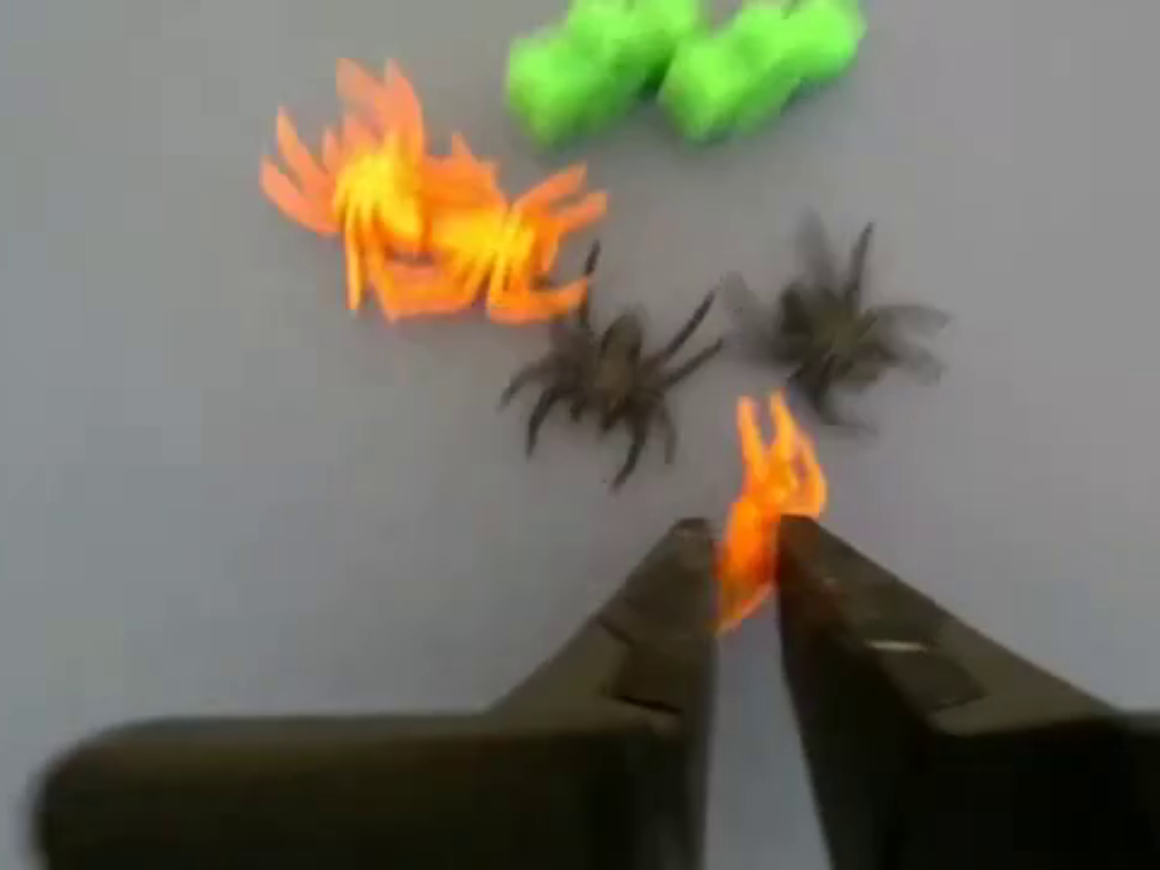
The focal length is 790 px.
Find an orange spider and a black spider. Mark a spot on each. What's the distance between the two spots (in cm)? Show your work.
Orange spider: pixel (779, 494), depth ≈ 12.2 cm
Black spider: pixel (598, 373), depth ≈ 12.3 cm
Offset across the image ≈ 3.4 cm
Depth offset = 12.3 - 12.2 = 0.1 cm
Straight-line distance = sqrt(offset across the image^2 + depth offset^2) = sqrt(3.4^2 + 0.1^2) = 3.4 cm
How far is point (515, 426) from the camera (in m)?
0.122
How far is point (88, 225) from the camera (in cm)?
12.0
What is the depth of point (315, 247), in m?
0.124
